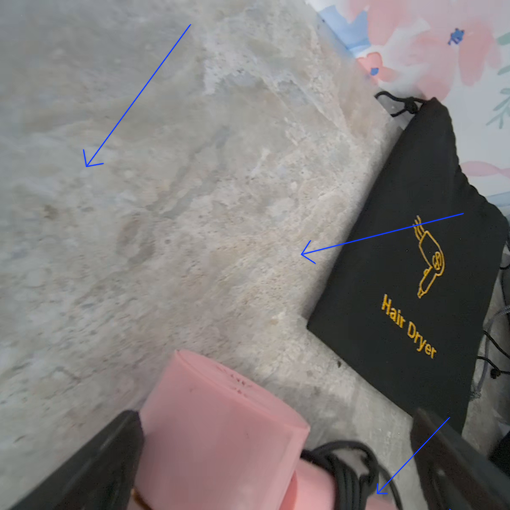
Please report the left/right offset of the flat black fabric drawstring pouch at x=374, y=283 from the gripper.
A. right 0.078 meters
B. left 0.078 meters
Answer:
A
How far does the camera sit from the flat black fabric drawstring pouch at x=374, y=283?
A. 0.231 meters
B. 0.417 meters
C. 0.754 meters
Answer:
A
